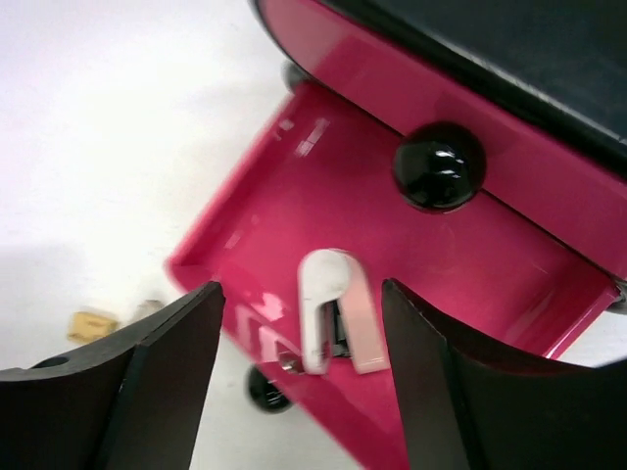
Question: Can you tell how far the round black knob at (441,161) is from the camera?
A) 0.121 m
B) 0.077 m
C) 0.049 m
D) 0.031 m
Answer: A

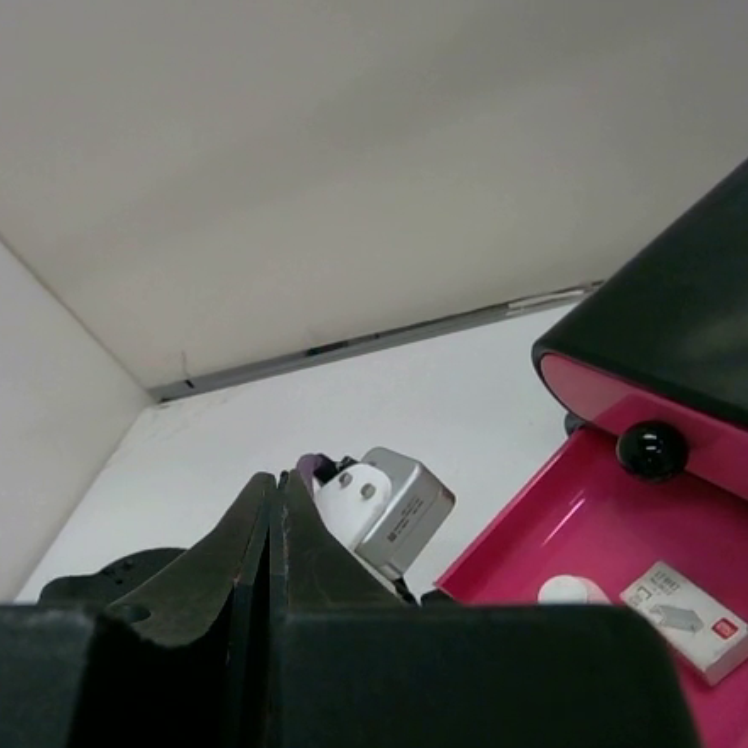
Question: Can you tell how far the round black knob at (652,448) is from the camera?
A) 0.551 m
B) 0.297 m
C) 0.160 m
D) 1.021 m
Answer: B

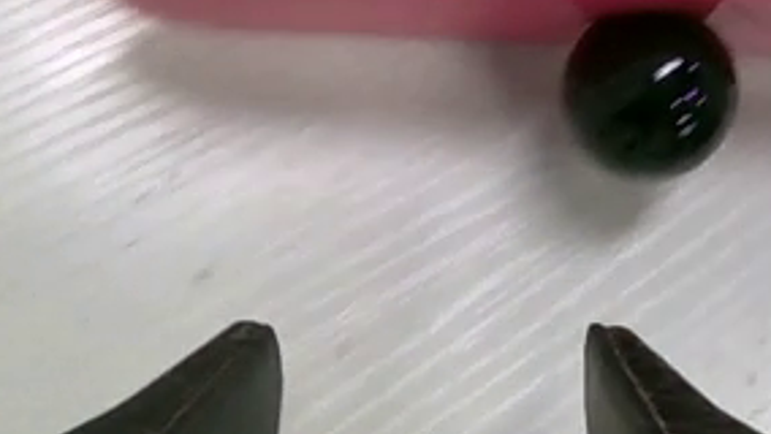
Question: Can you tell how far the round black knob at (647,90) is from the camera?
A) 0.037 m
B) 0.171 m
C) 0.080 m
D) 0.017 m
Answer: B

